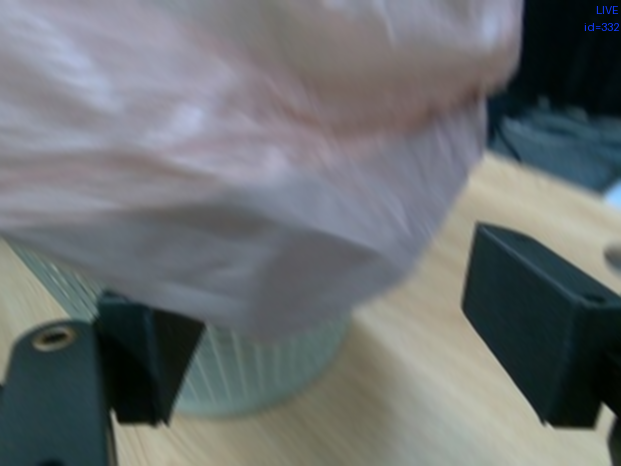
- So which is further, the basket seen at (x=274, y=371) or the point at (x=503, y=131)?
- the point at (x=503, y=131)
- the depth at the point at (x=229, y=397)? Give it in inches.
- ~9.6 inches
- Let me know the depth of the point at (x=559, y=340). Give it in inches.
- ~2.8 inches
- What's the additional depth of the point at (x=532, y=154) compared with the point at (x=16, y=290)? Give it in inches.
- ~55.0 inches
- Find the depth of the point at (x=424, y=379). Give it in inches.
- ~11.4 inches
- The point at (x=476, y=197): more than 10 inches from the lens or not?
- yes
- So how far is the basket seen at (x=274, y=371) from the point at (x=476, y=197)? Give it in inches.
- ~12.4 inches
